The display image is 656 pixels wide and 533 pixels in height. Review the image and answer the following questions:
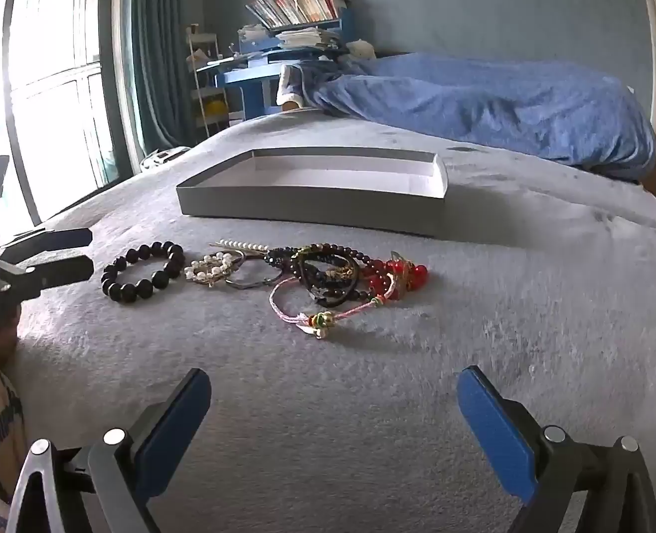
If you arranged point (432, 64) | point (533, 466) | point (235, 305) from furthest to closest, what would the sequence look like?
point (432, 64), point (235, 305), point (533, 466)

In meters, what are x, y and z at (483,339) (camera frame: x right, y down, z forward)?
(0.091, 0.042, 0.159)

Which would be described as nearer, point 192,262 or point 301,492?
point 301,492

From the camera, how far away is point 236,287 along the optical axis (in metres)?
0.211

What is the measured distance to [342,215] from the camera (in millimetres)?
280

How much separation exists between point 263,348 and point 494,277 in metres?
0.174

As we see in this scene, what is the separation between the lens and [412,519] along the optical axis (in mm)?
81

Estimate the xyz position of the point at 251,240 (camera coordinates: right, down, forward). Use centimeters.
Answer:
(-6.9, -2.5, 27.5)

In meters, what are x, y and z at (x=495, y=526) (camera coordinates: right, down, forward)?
(0.064, 0.097, 0.071)

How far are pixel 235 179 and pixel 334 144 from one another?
278 millimetres

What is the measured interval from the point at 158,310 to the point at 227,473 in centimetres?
13.3

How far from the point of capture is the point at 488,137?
2.659 ft

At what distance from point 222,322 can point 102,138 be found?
226.8cm

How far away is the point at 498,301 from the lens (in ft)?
0.616

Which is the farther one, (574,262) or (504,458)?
(574,262)

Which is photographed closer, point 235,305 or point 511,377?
point 511,377

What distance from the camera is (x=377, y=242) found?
262 millimetres

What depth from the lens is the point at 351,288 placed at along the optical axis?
0.646 ft

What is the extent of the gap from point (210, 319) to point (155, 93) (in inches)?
84.17

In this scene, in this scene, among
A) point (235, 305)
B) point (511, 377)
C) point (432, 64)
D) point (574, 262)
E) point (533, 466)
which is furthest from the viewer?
point (432, 64)

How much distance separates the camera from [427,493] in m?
0.090

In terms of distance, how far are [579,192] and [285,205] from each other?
54.2 cm

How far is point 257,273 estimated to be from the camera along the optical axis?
0.227 m
